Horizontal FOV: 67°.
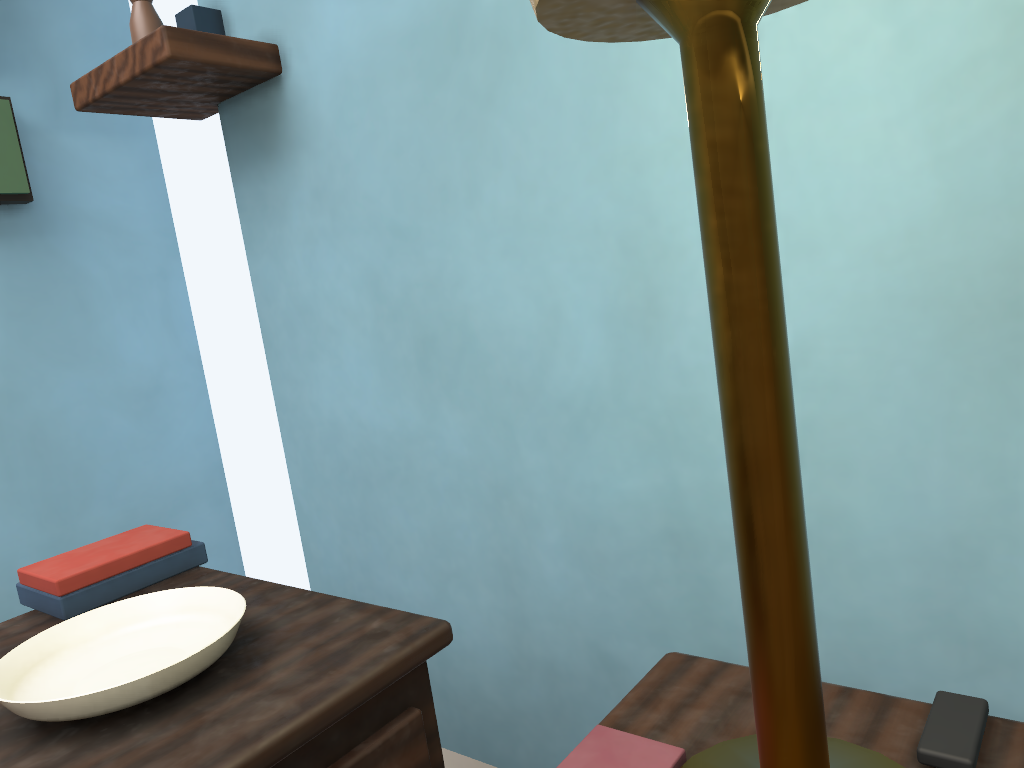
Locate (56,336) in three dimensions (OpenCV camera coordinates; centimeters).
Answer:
(-118.8, -12.4, 200.5)

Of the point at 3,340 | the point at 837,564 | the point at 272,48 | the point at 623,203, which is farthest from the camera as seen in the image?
the point at 3,340

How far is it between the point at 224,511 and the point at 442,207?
141.6 centimetres

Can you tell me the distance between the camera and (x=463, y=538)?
1.543 m

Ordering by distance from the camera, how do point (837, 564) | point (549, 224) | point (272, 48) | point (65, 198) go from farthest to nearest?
point (65, 198), point (272, 48), point (549, 224), point (837, 564)

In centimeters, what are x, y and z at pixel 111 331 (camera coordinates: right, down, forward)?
(-110.2, -14.4, 211.5)

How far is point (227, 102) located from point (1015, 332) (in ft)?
5.202

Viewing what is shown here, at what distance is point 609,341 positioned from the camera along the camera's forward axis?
4.090 ft

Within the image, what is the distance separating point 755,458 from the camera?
2.060ft

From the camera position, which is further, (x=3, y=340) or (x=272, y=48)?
(x=3, y=340)

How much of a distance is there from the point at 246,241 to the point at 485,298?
0.717 meters

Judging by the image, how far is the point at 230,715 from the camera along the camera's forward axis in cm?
74.5

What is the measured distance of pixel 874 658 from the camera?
1.087m

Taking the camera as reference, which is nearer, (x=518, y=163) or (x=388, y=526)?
(x=518, y=163)

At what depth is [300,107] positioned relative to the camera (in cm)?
158.3

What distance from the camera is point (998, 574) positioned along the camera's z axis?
3.182 ft

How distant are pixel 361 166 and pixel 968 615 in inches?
49.50

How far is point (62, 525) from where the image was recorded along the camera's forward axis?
2.003 m

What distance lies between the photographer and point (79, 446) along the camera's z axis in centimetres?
204.1

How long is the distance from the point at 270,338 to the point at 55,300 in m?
0.666

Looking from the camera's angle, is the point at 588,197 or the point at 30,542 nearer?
the point at 588,197

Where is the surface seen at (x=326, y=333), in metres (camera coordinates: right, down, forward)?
(-0.404, -0.110, 1.675)

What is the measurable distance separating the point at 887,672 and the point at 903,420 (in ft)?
1.201
